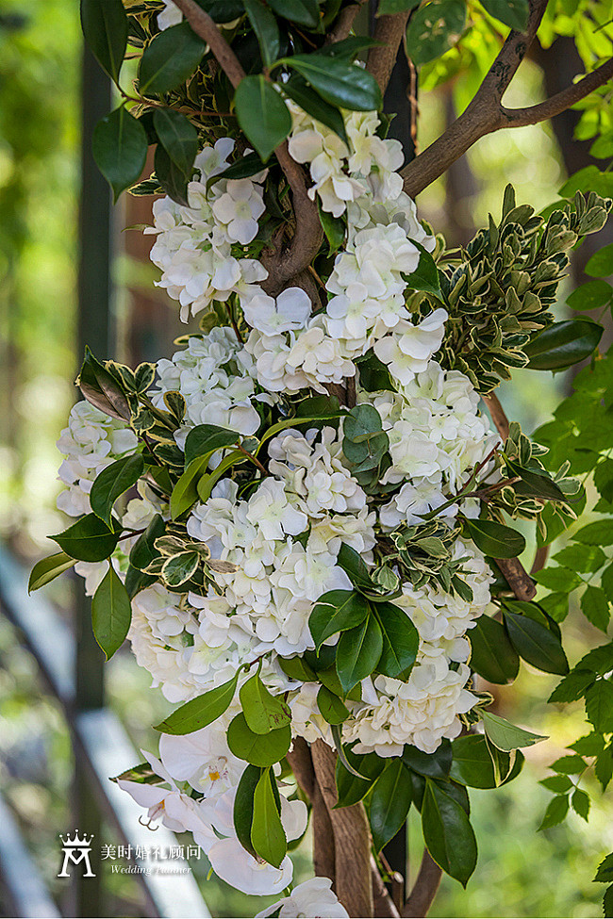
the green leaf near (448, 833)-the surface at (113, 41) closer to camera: the surface at (113, 41)
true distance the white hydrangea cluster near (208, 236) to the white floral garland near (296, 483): 8.6 in
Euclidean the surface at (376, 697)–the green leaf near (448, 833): 7.9 in
